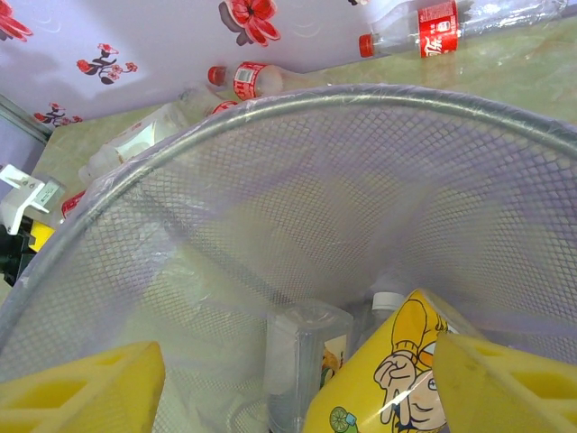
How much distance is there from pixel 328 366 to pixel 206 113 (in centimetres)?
47.5

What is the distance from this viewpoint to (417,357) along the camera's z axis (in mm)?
200

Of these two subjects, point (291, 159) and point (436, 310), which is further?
point (436, 310)

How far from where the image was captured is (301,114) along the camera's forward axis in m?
0.15

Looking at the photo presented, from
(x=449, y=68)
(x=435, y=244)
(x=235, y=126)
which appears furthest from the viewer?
(x=449, y=68)

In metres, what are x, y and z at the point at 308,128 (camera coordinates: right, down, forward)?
(0.008, -0.039, 0.155)

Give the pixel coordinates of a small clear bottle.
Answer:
(302, 356)

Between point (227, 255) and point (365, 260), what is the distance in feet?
0.35

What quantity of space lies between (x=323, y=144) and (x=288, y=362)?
0.19 meters

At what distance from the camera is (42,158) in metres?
0.75

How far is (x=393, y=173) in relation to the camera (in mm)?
167

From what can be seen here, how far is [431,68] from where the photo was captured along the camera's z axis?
0.48 m

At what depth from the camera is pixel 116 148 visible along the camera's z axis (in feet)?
1.83

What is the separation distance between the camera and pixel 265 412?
317mm

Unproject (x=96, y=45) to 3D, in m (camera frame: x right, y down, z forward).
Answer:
(-0.332, -0.294, 0.594)

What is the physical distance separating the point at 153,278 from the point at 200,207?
0.05 m

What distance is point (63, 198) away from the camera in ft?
2.16

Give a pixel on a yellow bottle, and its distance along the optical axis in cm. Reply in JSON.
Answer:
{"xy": [397, 380], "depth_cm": 20.1}

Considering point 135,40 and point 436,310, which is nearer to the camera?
point 436,310
